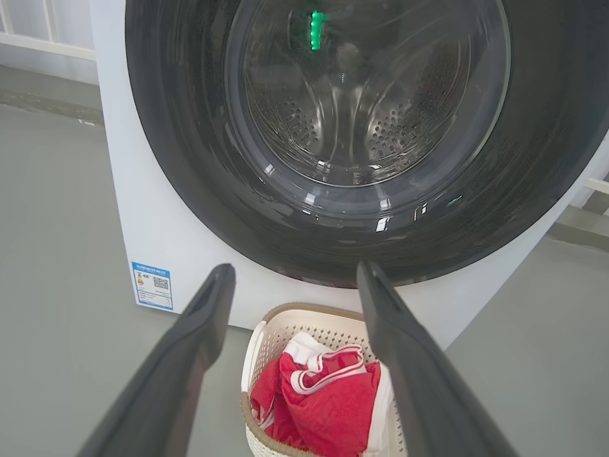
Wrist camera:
The image puts the clothes near (327, 406) at a depth of seventeen inches.
The image puts the door near (556, 127) at a depth of thirteen inches.
The image puts pixel (468, 280) at a depth of eighteen inches.
The image puts the basket near (296, 314) at a depth of twenty inches.
The image puts pixel (137, 250) at a depth of nineteen inches.
The image puts pixel (373, 389) at a depth of nineteen inches.
Relative to the camera, pixel (495, 410) sits at a depth of twenty-five inches.
